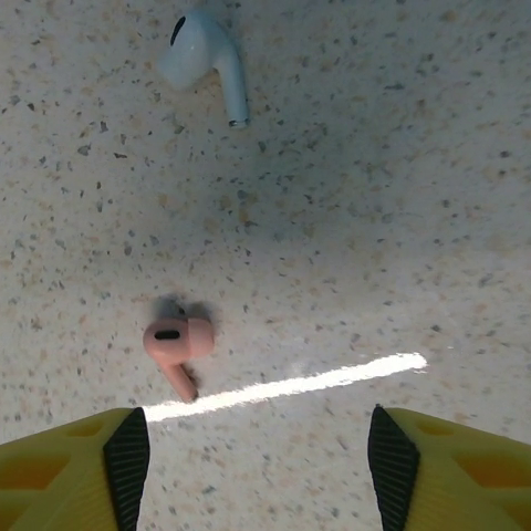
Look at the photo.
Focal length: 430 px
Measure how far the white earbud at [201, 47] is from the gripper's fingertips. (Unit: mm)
Around 98 mm.
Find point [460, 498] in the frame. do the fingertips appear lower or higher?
Higher.
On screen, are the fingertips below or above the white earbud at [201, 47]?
Below.
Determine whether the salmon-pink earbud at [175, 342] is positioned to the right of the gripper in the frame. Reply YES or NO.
NO.
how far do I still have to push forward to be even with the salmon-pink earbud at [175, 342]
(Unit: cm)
Around 4.4 cm.
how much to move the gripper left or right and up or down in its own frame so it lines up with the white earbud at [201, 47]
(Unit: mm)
Left by 15 mm, then up by 75 mm.
